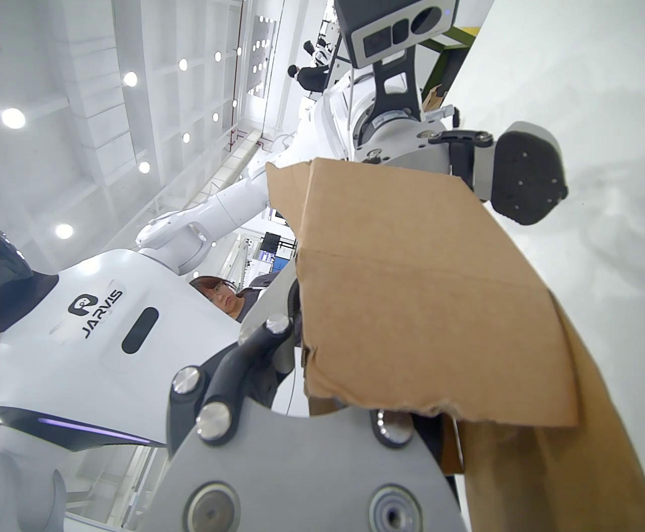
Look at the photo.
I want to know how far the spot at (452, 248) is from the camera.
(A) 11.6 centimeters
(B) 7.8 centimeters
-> (B) 7.8 centimeters
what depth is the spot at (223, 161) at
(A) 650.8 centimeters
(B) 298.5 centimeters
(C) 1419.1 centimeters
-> (A) 650.8 centimeters
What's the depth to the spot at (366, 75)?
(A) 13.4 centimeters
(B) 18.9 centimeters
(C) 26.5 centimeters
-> (C) 26.5 centimeters
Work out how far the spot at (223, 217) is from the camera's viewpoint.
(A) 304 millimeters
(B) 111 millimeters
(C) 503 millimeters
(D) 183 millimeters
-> (C) 503 millimeters
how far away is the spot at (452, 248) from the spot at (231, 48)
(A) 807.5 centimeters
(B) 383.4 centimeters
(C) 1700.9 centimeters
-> (A) 807.5 centimeters
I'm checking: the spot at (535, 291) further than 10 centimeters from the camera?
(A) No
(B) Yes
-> (A) No
